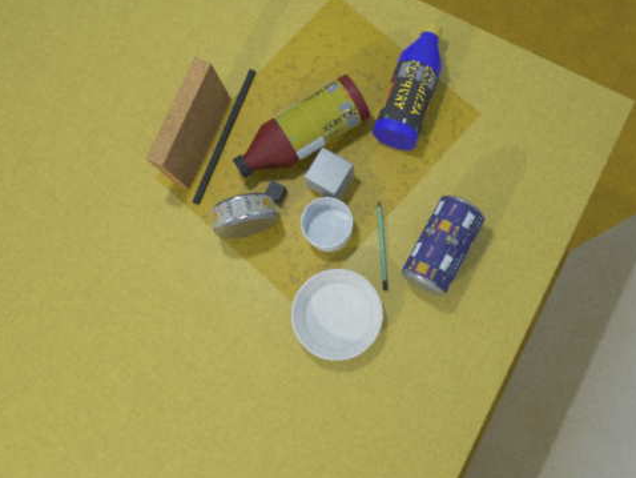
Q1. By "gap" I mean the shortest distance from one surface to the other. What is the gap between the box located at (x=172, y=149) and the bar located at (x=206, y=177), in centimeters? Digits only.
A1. 0.9

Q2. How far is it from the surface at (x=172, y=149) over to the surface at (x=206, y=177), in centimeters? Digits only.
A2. 9.4

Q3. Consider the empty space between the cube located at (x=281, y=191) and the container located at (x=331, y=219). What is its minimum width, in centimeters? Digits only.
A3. 4.3

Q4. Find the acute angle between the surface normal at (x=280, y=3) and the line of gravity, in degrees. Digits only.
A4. 0

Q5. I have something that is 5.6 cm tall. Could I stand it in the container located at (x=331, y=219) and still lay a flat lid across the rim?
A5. no

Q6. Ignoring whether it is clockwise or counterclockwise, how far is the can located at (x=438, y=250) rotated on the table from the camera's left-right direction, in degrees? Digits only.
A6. 61

